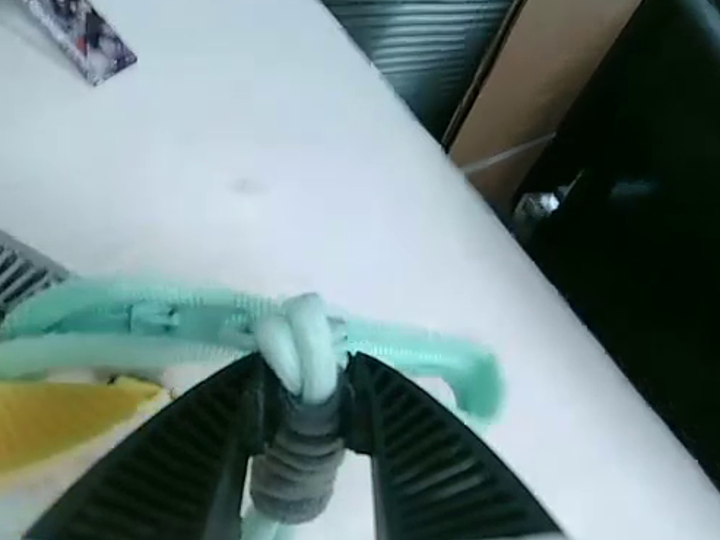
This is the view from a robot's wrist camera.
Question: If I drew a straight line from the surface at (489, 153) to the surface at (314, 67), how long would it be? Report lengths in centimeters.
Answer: about 78.9 cm

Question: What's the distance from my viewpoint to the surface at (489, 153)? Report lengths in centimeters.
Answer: about 131.4 cm

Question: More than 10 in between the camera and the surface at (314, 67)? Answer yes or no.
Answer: yes

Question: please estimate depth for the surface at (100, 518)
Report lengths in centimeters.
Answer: about 8.5 cm

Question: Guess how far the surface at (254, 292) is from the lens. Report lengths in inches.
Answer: about 16.7 in

